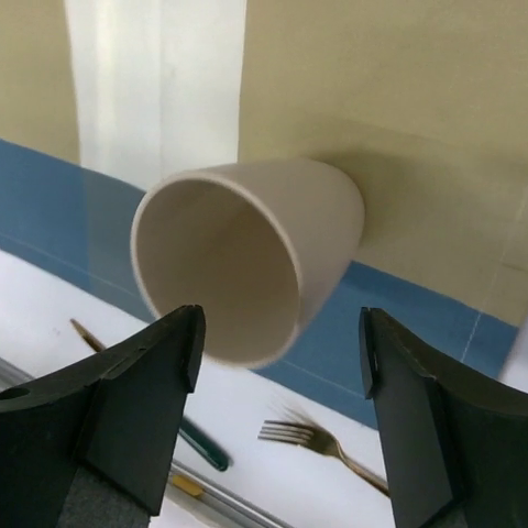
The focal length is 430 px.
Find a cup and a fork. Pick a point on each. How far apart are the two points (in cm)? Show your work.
Cup: pixel (251, 242), depth ≈ 22.6 cm
Fork: pixel (310, 435), depth ≈ 30.7 cm
Difference in the image plane ≈ 13.8 cm
Depth difference = 30.7 - 22.6 = 8.1 cm
Distance = sqrt(difference in the image plane^2 + depth difference^2) = sqrt(13.8^2 + 8.1^2) = 16.0 cm
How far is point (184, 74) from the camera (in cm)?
25.2
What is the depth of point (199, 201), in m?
0.191
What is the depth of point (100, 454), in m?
0.079
